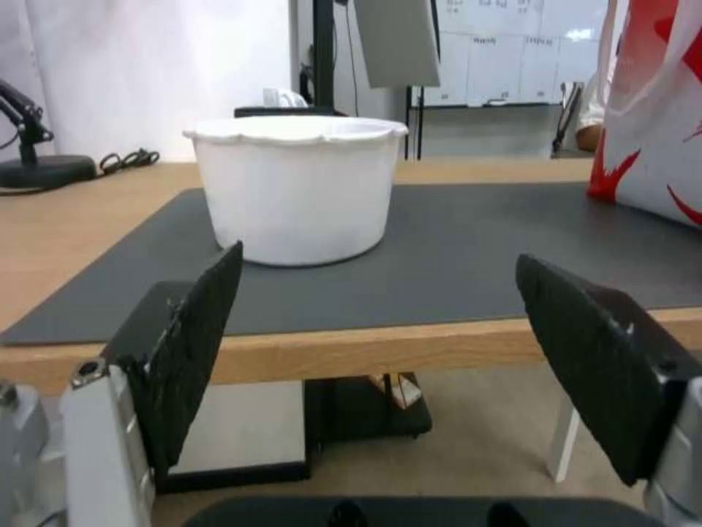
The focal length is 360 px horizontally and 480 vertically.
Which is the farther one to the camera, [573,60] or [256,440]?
[573,60]

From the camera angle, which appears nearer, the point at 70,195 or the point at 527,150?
the point at 70,195

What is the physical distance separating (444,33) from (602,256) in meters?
2.76

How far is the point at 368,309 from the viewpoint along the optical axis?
0.944ft

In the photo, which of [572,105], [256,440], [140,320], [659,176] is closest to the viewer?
[140,320]

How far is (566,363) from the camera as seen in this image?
0.10m

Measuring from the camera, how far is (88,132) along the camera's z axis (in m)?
0.80

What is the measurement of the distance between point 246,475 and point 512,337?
104.4 cm

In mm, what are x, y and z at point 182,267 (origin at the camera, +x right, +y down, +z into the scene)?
(-162, 4, 337)

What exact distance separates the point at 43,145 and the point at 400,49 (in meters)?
1.57

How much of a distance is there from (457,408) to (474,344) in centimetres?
122.0

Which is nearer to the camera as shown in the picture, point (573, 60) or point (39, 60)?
point (39, 60)

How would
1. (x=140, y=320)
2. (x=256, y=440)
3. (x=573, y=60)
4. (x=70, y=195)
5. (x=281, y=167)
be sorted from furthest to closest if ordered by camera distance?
1. (x=573, y=60)
2. (x=256, y=440)
3. (x=70, y=195)
4. (x=281, y=167)
5. (x=140, y=320)

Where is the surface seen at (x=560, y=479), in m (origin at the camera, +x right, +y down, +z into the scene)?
(0.669, 0.520, 1.120)

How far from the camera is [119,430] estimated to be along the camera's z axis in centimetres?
6.6

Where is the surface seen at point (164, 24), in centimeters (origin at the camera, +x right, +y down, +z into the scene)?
(-41.0, -39.0, 76.9)

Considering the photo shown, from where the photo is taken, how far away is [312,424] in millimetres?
1217

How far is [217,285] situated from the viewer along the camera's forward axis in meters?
0.11

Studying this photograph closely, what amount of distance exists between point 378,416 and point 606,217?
0.94 meters

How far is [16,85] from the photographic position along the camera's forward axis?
2.403 ft

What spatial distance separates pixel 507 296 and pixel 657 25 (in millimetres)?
329

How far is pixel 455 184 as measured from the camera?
65.1 cm

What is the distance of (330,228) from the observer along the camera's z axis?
0.33 metres
